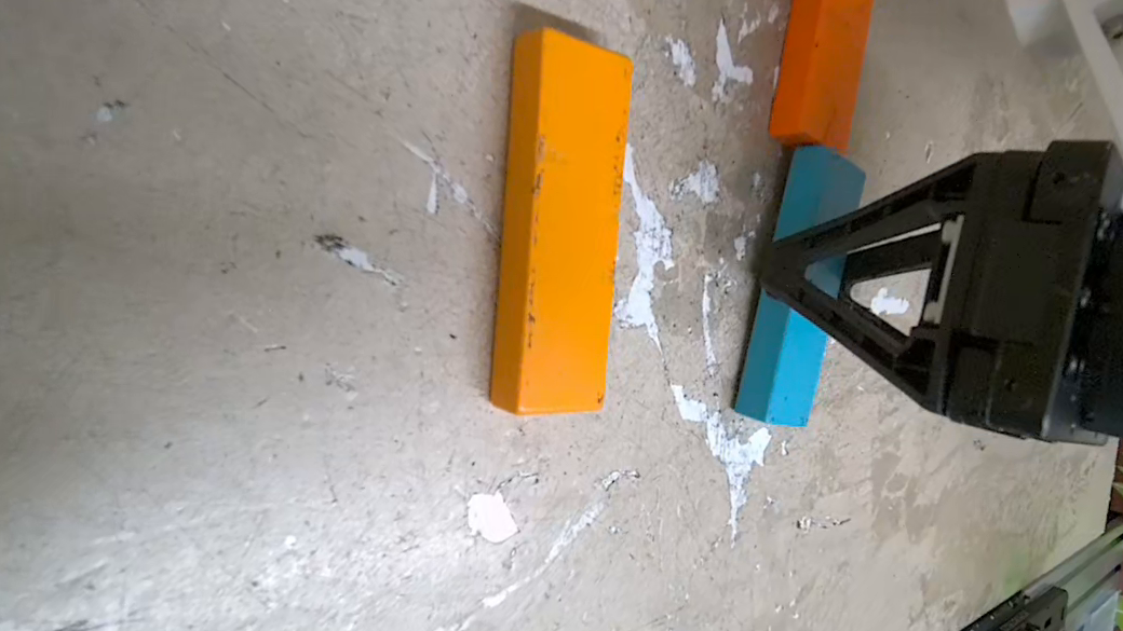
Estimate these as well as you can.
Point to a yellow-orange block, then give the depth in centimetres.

(559, 222), 18.0 centimetres

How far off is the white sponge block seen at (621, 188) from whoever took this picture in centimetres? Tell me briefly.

The camera can't see the white sponge block from here.

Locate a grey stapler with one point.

I can't find the grey stapler in this picture.

